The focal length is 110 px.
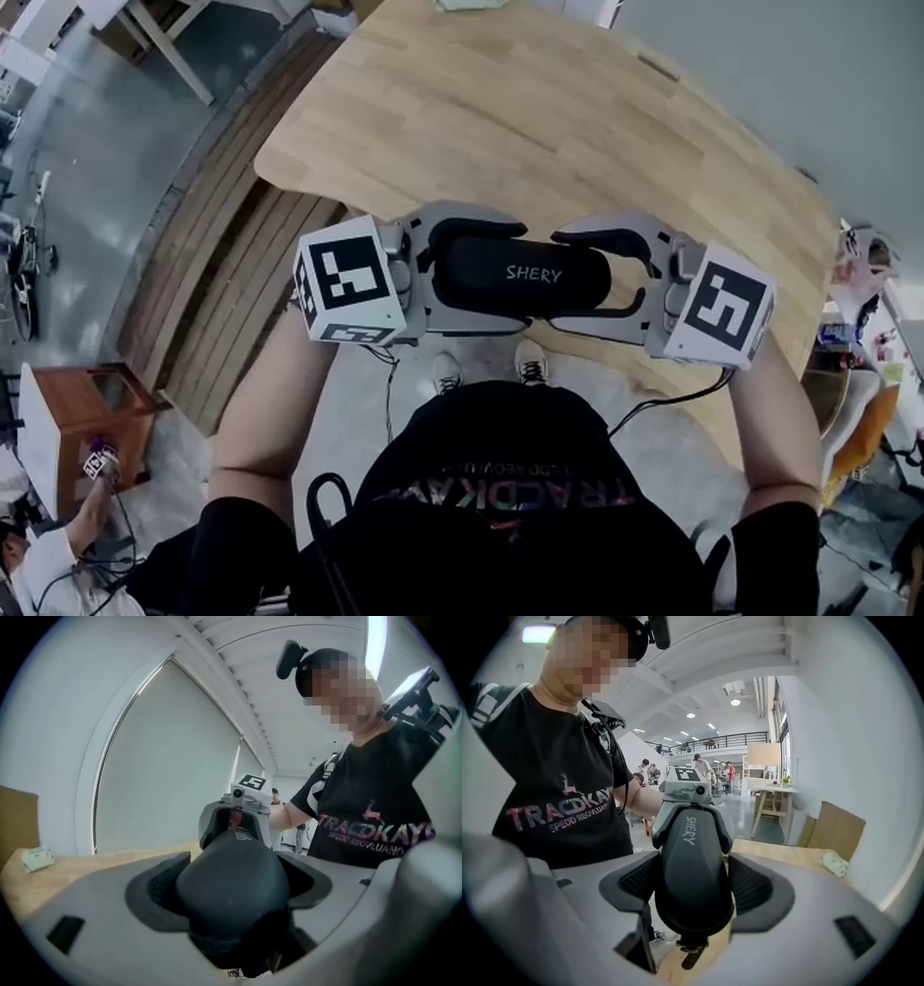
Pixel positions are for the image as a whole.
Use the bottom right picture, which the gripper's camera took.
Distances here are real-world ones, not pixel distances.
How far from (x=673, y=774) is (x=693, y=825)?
4.98 inches

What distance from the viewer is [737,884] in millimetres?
81

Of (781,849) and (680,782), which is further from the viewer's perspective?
(781,849)

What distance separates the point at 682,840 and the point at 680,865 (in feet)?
0.08

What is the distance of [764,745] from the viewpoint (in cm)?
245.4

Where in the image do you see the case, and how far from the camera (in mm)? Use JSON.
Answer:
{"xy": [688, 869], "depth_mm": 88}

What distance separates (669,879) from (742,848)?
25.96 inches

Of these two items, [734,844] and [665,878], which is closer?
[665,878]

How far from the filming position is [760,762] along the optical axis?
2637 millimetres

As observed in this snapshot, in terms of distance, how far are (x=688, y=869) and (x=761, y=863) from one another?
0.205 ft

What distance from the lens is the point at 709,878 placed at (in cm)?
8.4

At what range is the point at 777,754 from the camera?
2.31m

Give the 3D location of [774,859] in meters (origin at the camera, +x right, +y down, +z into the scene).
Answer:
(0.462, 0.343, 0.489)

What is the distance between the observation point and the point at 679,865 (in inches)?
3.55

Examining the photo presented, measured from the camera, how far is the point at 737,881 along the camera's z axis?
0.08 meters

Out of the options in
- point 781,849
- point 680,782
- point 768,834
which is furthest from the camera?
point 768,834

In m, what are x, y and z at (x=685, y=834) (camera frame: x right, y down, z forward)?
(-0.009, 0.037, 0.112)

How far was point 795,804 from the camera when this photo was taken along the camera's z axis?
3.347 ft
